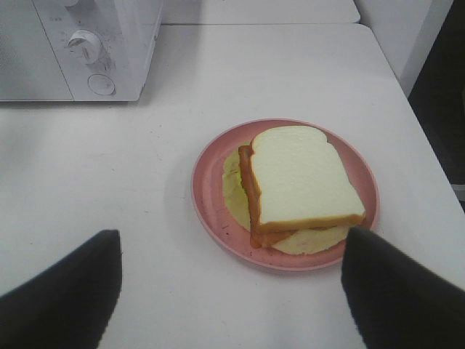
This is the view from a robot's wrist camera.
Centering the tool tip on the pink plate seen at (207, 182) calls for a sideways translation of 24 mm to the left.
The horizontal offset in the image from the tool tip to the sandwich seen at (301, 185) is 77 mm to the right.
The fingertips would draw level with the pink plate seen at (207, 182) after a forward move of 294 mm.
